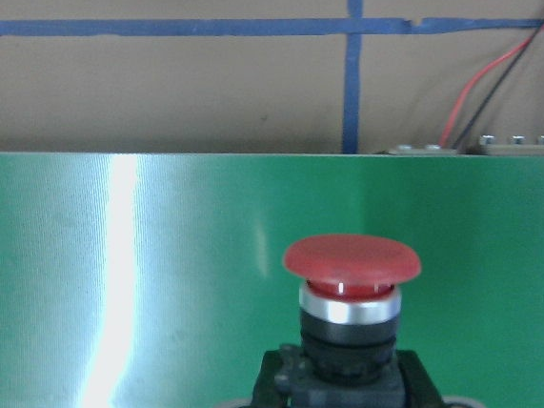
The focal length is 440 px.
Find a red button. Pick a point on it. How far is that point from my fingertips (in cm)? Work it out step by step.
Where the fingertips would meet: pixel (339, 377), depth ≈ 16.0 cm
Red button: pixel (344, 266), depth ≈ 13.1 cm
Forward = object depth − fingertip depth = 13.1 − 16.0 = -2.9 cm
Right of the fingertips ≈ -0.1 cm
Down from the fingertips ≈ -4.3 cm
Total distance = √(forward² + right² + down²) = √((-2.9)² + (-0.1)² + (-4.3)²) = 5.2 cm
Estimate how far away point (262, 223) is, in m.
0.222
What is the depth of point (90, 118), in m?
0.291
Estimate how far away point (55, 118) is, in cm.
29.1
